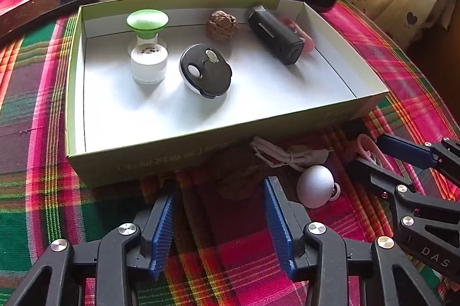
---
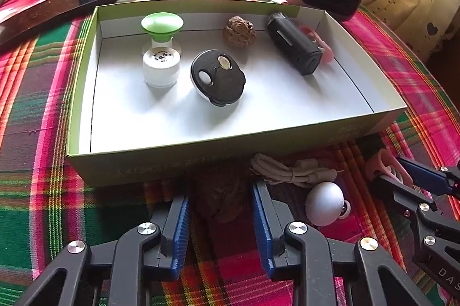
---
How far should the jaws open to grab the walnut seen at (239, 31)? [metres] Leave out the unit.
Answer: 0.028
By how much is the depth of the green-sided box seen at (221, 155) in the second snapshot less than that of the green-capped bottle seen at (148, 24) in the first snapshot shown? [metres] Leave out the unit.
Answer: 0.042
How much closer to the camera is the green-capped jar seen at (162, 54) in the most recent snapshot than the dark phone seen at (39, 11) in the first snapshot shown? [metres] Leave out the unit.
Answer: 0.025
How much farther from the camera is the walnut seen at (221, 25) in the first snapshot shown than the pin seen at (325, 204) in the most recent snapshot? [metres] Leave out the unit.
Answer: 0.079
